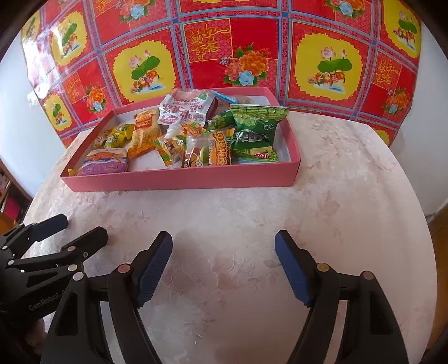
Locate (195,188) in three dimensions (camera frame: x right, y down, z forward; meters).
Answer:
(-0.026, 0.001, 0.156)

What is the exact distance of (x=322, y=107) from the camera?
23.0 cm

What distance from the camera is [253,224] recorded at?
0.13 metres

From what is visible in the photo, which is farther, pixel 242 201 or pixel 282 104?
pixel 282 104

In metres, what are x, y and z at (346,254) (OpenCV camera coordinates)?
(0.096, 0.052, 0.103)

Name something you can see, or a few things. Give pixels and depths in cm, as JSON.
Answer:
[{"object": "orange sachet", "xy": [221, 152], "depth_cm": 14.6}]

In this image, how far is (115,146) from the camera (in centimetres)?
19.8

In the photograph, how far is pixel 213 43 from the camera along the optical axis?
17.4cm

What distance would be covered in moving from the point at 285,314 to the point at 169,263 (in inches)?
3.56

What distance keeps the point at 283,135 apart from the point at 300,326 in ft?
0.57

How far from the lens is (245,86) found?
0.743ft

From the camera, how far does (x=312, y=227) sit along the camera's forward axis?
12.2 centimetres

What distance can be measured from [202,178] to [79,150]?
20.5cm

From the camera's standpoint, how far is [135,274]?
66 millimetres

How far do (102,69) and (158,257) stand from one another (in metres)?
0.32

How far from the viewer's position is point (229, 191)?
0.15m

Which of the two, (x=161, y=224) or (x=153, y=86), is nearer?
(x=161, y=224)

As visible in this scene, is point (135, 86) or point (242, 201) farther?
point (135, 86)
